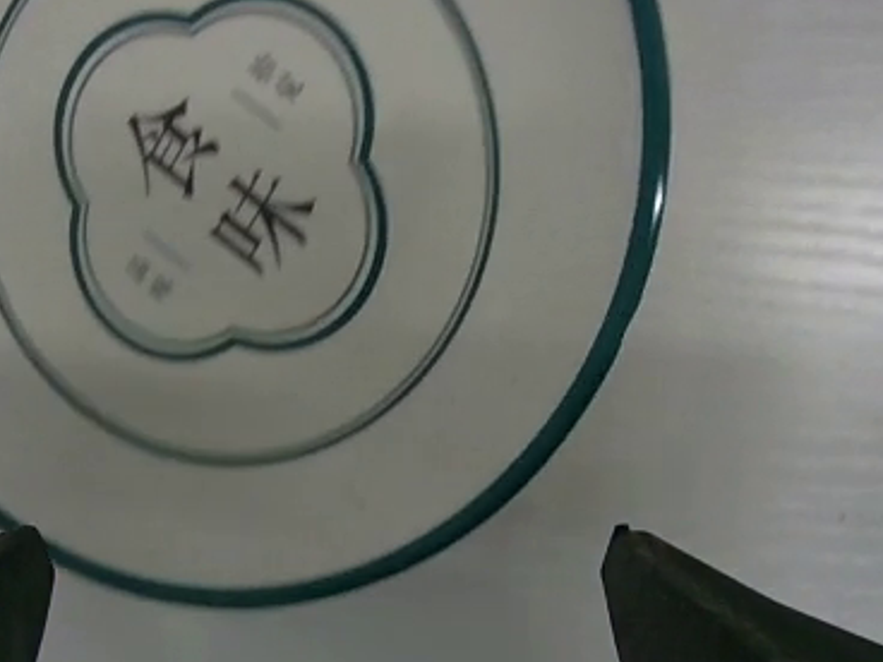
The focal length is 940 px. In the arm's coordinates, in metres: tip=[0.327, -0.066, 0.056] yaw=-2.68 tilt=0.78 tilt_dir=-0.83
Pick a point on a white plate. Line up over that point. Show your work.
White plate: at (245, 181)
Where the gripper would land: (388, 497)
Error right in the picture ~ -0.031 m
Error up in the picture ~ 0.064 m
Picture right, in the arm's axes = (cos(yaw), sin(yaw)) = (cos(-2.68), sin(-2.68)) = (-0.895, -0.445)
Picture up, in the arm's axes = (-sin(yaw), cos(yaw)) = (0.445, -0.895)
Move = error right * picture right + error up * picture up = -0.031 * (-0.895, -0.445) + 0.064 * (0.445, -0.895) = (0.056, -0.043) m
Target = tip + move = (0.327, -0.066) + (0.056, -0.043) = (0.383, -0.109) m
Distance to move = sqrt(0.056**2 + (-0.043)**2) = 0.071 m
Lined up already (within 0.02 m)? 0.071 >= 0.02, so no
